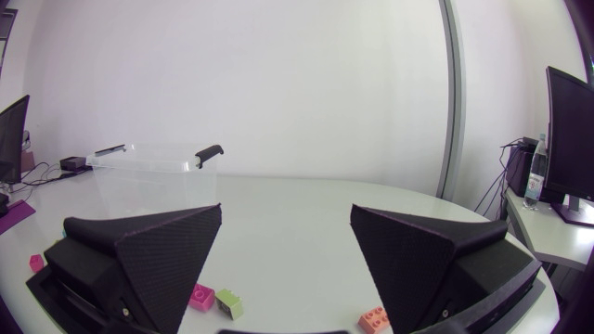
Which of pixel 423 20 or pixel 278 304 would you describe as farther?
pixel 423 20

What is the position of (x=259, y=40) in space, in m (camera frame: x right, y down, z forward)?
(-0.111, -0.442, 0.712)

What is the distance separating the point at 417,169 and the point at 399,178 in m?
0.098

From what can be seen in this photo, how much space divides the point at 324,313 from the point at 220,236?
0.262 m

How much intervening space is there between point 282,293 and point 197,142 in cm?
69.4

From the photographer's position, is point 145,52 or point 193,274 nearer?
point 193,274

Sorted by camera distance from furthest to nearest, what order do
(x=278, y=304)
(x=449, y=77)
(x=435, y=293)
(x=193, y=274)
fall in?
(x=449, y=77), (x=278, y=304), (x=193, y=274), (x=435, y=293)

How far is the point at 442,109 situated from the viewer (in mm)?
752

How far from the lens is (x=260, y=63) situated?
2.401ft

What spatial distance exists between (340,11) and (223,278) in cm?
92.1

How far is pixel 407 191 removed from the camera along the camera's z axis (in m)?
0.658

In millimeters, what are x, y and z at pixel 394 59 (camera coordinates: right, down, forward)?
(433, -394, 718)

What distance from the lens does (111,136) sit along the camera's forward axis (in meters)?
0.791

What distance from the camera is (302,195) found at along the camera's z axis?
2.101 feet

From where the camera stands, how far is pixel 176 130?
0.786 meters

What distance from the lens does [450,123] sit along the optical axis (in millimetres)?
554

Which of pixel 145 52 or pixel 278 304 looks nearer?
pixel 278 304

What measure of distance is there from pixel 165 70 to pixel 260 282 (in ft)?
2.833

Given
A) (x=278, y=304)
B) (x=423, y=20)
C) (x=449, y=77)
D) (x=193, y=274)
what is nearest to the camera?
(x=193, y=274)

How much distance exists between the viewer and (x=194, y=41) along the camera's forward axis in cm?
70.8

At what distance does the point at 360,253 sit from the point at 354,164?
0.495 meters

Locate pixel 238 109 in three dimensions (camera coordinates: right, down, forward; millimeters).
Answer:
(-191, -179, 768)

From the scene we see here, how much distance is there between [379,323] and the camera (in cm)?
17.8
